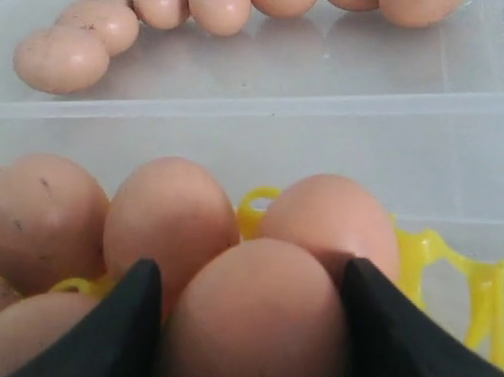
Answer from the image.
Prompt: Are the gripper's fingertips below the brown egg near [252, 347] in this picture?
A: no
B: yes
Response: A

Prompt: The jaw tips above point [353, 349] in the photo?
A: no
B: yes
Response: B

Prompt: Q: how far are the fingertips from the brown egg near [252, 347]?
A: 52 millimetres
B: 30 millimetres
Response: B

